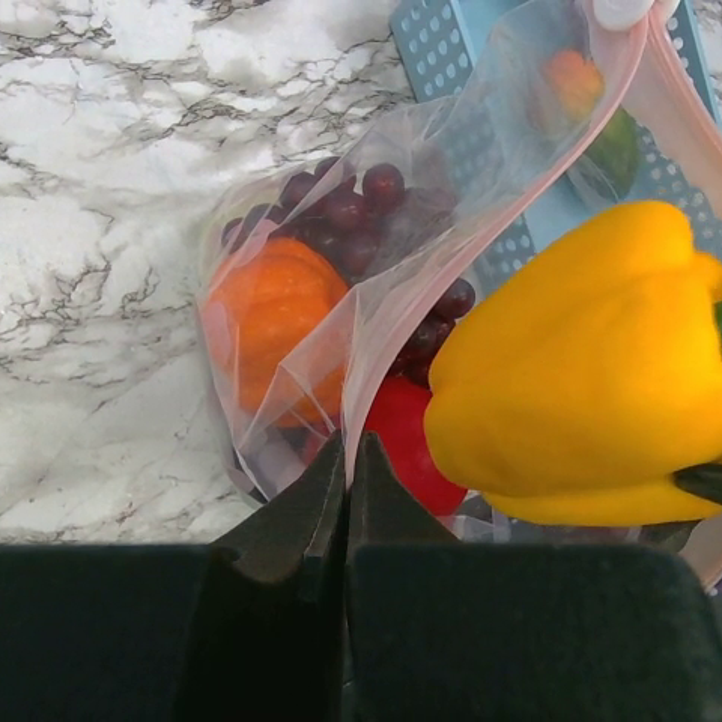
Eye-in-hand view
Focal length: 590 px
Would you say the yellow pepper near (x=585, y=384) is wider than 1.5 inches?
yes
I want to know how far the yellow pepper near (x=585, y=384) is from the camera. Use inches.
Its depth is about 4.7 inches.
